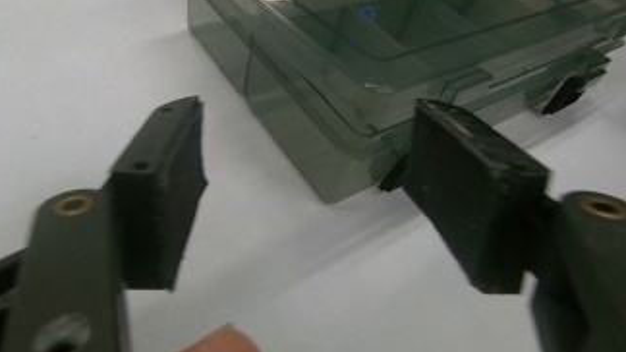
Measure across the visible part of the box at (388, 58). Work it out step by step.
Actual size ~ 19.9 cm
Opposite edges: (225, 72), (620, 39)
Size in the image = sqrt((620 - 225)**2 + (72 - 39)**2) = 396 px
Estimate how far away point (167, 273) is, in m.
0.08
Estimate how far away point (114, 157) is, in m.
0.16
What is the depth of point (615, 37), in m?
0.21
